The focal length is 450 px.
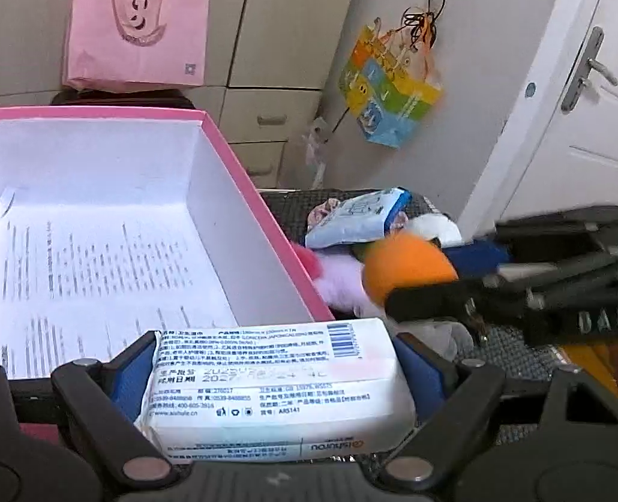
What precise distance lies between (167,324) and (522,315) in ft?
0.85

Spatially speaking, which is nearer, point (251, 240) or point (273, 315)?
point (273, 315)

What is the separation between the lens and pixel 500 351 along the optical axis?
0.43m

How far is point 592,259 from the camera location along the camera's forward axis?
0.17m

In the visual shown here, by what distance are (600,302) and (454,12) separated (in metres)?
1.00

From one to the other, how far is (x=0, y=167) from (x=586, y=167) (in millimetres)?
1327

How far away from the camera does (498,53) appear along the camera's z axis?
33.16 inches

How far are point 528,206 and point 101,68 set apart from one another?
3.569 ft

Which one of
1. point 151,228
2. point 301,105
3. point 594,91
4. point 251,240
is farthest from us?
point 301,105

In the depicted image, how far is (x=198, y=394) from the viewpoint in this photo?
11.8cm

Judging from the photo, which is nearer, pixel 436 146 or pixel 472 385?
pixel 472 385

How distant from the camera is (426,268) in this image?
0.21 m

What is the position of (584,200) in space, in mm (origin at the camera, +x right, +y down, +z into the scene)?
(861, -149, 1200)

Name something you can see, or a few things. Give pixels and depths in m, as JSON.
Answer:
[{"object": "tissue pack", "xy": [279, 393], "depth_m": 0.120}]

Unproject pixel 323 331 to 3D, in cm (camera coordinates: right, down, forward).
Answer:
(0.5, 2.6, 14.2)

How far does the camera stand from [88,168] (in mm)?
382

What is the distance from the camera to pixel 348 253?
423 millimetres

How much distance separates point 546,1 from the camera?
2.339 ft
